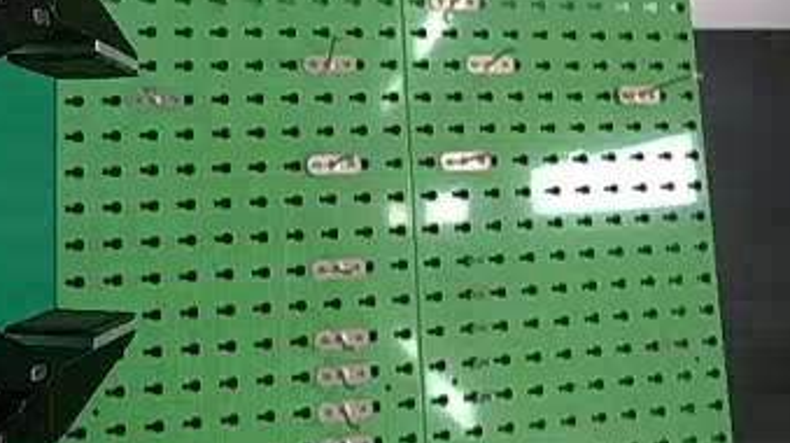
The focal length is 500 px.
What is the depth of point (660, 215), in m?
0.884
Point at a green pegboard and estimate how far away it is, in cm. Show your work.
Pixel: (532, 301)
Edge pixels: (59, 188), (704, 188)
Size in pixels = 704 - 59 = 645 px
Actual size ≈ 109.4 cm
Depth = focal length × actual size / size in pixels = 500 × 109.4 / 645 = 84.8 cm
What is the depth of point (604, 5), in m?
0.905
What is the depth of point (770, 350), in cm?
176.6
